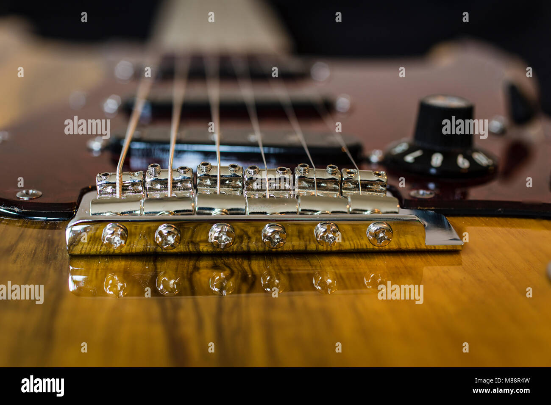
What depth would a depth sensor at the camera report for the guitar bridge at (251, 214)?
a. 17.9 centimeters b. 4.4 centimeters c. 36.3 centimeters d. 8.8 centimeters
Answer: a
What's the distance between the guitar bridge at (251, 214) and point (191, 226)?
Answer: 1.3 centimeters
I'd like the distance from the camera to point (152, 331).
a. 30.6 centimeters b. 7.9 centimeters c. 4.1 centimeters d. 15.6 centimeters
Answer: d
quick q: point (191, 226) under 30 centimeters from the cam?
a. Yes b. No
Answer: a
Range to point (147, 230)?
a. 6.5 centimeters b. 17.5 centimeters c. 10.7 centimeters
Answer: b
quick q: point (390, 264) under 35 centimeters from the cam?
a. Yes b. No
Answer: a
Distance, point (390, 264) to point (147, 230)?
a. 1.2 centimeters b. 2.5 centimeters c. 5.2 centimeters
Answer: c
